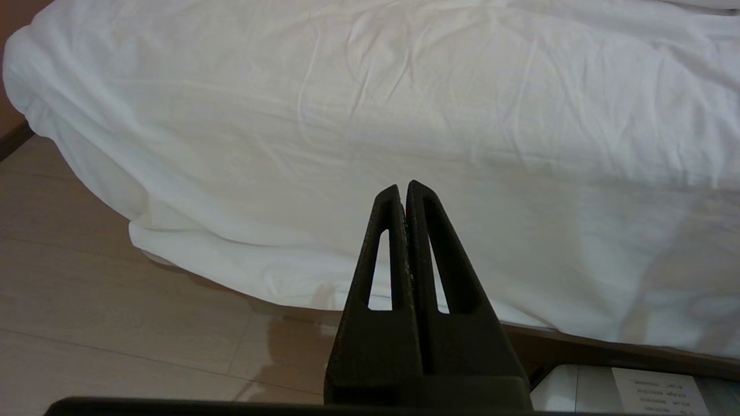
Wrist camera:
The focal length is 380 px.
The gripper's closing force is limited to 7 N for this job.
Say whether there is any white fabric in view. Yes, there is white fabric in view.
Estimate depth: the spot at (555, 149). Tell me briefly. Close to 30.9 centimetres.
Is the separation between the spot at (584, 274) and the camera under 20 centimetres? no
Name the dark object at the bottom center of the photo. a black robot gripper
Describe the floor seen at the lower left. light wood-look planks
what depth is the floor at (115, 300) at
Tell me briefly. Looks like 79.8 centimetres.
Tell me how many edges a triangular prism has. nine
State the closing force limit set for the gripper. The gripper's closing force is limited to 7 N.
